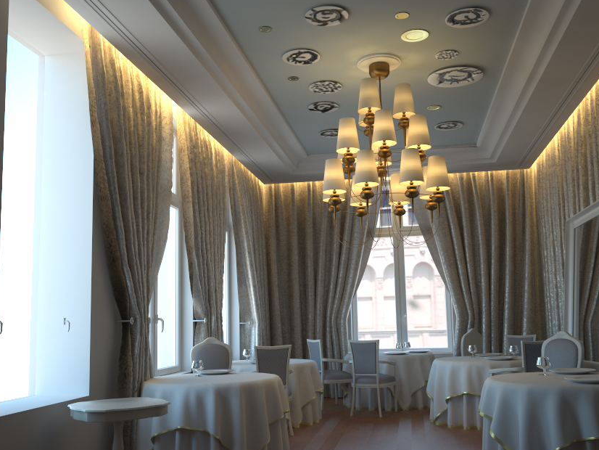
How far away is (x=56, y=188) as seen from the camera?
6.20 m

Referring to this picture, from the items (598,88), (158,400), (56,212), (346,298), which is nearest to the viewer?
(158,400)

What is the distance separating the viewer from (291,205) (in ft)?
40.6

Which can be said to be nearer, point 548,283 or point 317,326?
point 548,283

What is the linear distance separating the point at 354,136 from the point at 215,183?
3185 millimetres

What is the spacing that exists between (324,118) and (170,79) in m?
2.91

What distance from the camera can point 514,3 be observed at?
6098 mm

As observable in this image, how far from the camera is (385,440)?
24.4 ft

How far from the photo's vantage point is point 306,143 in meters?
10.7

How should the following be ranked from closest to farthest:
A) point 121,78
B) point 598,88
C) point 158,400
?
point 158,400 → point 121,78 → point 598,88

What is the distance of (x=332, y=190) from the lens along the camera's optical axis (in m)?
7.09

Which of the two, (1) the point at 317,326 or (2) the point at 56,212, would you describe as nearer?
(2) the point at 56,212

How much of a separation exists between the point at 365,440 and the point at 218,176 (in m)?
4.45

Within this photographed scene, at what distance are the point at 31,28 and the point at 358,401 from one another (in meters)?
6.92

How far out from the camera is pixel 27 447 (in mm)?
4880

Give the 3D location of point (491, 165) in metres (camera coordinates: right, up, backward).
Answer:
(3.41, 1.05, -11.41)

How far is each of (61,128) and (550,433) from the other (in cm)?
517

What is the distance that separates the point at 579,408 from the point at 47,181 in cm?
514

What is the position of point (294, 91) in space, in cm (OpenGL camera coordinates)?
(-6, 171, -827)

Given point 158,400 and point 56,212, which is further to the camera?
point 56,212

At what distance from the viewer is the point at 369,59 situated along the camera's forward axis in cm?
722

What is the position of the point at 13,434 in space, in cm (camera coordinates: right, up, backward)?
(-211, -154, -472)

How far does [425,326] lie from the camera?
18.3 meters
